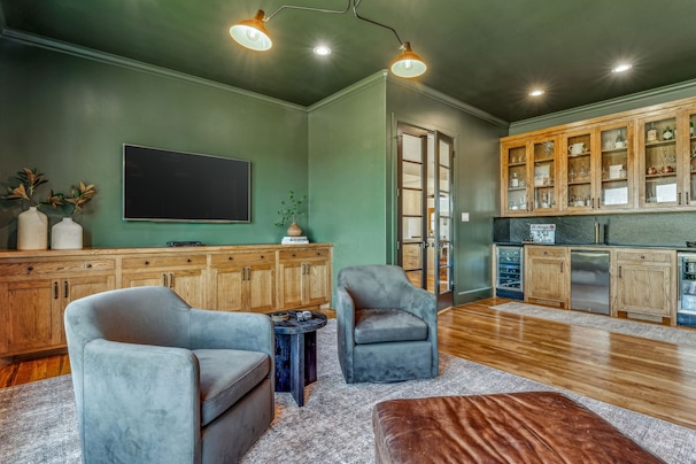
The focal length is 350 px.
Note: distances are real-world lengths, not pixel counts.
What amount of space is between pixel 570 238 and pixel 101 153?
633cm

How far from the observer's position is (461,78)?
4.28 meters

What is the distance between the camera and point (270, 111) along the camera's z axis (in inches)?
193

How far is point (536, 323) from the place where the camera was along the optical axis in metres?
4.05

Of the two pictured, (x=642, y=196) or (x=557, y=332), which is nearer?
(x=557, y=332)

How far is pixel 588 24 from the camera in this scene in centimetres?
312

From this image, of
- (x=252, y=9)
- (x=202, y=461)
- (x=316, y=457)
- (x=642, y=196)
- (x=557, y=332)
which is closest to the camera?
(x=202, y=461)

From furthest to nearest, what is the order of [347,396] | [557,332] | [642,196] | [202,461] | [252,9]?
[642,196] > [557,332] > [252,9] > [347,396] > [202,461]

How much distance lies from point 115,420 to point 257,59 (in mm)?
3544

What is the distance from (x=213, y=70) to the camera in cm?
403

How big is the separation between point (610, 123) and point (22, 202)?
687cm

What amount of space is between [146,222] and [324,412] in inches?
121

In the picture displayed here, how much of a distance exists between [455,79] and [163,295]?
4029mm

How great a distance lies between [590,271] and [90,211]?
6.01 metres

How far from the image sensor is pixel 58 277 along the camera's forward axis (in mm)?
2991

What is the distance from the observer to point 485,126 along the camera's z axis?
18.3 feet

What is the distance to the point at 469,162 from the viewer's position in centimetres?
528

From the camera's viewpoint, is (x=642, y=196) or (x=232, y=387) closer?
(x=232, y=387)

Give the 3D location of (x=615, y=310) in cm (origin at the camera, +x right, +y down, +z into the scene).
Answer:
(338, 100, 438)

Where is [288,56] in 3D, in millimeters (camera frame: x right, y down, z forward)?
(-629, -1863, 3693)

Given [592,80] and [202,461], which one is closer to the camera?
[202,461]

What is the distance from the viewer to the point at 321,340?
3.45m

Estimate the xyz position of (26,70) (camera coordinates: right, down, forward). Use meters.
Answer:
(-3.04, -1.53, 3.31)
